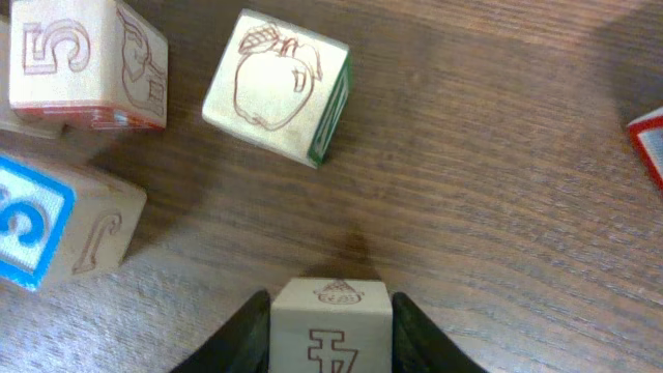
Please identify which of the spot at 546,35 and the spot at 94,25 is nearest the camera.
The spot at 94,25.
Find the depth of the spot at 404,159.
Approx. 0.114m.
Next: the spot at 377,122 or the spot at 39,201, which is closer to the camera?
The spot at 39,201.
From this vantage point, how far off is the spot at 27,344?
Approx. 0.121m.
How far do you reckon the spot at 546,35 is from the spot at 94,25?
Approx. 0.139m.
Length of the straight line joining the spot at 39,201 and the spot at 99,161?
Approx. 0.036m.
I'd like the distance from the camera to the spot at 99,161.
Approx. 0.122m.
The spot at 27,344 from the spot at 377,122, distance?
Approx. 0.149m.
